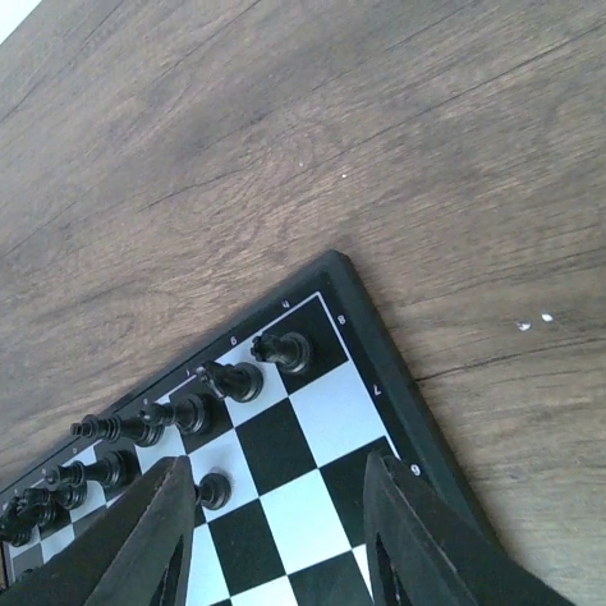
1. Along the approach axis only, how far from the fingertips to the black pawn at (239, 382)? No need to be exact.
It's 11 cm.
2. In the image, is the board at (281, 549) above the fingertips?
Nope.
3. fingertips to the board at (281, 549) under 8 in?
Yep
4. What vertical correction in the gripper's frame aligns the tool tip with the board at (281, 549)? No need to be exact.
It's 10 cm down in the gripper's frame.
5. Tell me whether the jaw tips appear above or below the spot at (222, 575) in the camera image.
In the camera image, the jaw tips are above the spot at (222, 575).
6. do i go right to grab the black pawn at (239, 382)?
Nope
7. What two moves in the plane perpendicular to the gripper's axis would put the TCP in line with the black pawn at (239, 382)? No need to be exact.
It's 2 cm left and 5 cm down.
